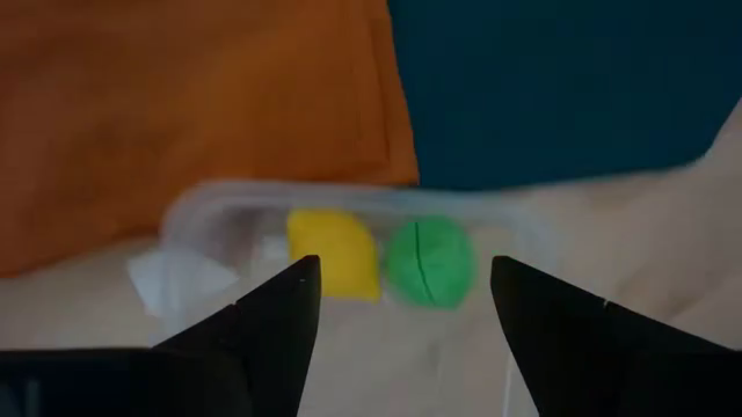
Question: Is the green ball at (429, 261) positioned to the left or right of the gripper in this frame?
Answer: The green ball at (429, 261)? right.

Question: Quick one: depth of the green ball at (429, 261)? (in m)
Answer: The depth is 0.188 metres.

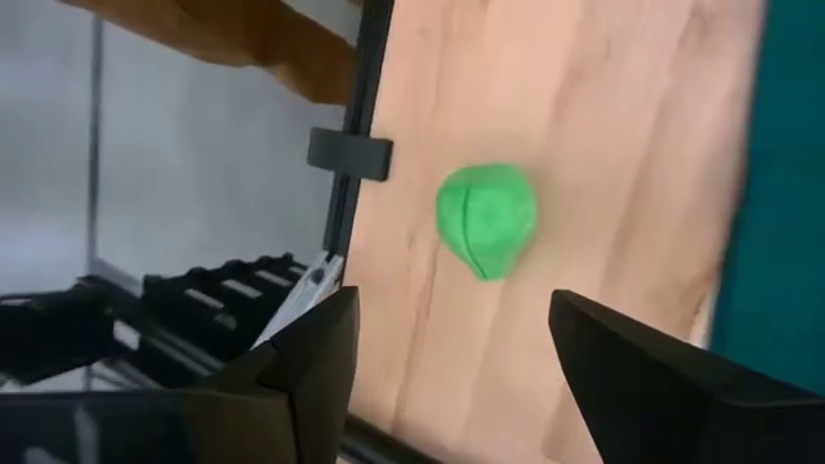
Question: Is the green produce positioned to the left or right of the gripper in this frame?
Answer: The green produce? right.

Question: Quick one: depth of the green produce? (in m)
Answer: The depth is 0.187 metres.

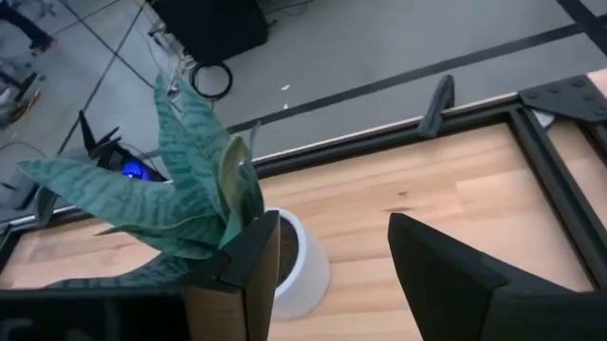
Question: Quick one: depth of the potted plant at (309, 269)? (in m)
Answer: The depth is 0.281 metres.

